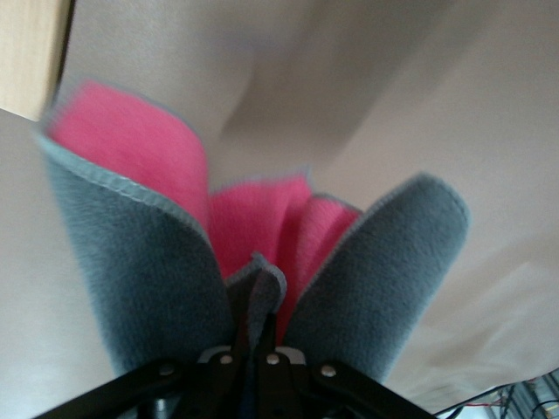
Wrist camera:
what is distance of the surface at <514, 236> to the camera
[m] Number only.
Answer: 0.389
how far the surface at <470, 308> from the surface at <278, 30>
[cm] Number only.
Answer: 45.3
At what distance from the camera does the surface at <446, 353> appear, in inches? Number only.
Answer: 22.3
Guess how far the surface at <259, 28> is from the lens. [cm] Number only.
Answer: 23.5
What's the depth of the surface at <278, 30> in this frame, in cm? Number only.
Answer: 23.7
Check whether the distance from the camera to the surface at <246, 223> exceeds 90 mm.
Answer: yep
